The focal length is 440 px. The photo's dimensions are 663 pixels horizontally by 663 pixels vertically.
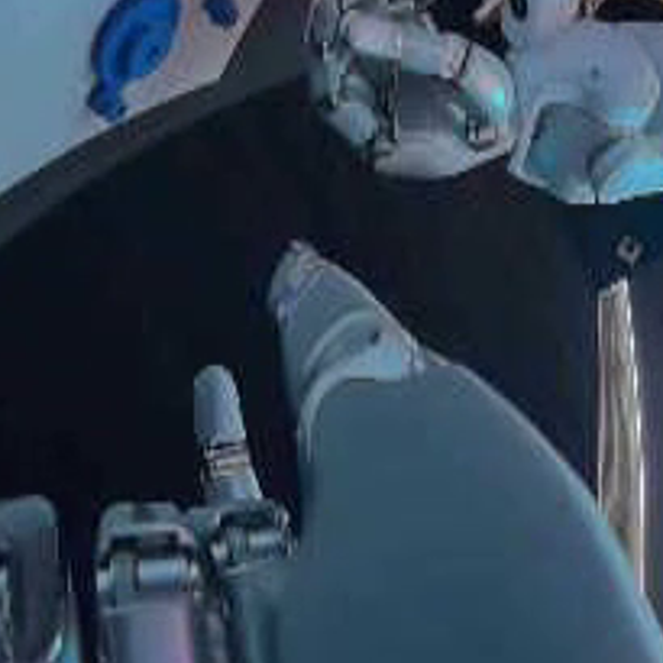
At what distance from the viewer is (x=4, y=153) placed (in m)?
0.22

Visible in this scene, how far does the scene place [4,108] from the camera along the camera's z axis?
194mm

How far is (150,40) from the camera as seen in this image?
244mm

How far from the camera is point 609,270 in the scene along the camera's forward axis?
2473mm

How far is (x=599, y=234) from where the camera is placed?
2426 millimetres

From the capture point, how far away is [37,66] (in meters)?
0.20
